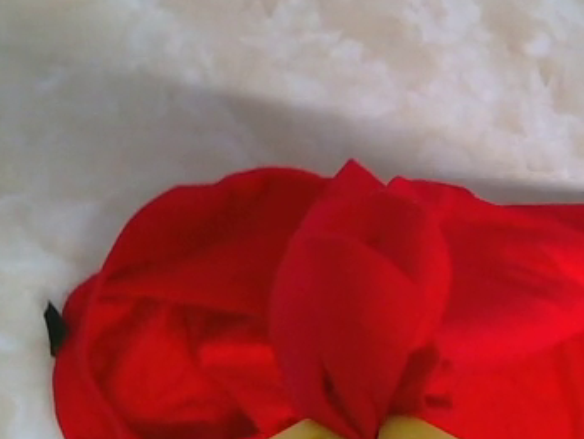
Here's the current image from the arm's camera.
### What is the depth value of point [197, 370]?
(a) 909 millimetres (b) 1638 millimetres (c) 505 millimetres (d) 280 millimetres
d

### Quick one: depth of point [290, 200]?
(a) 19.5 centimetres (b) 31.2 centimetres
b

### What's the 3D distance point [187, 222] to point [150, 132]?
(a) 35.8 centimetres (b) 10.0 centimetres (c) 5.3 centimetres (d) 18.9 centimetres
c

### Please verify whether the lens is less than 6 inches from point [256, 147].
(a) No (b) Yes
a

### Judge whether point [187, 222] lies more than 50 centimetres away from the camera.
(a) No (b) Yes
a

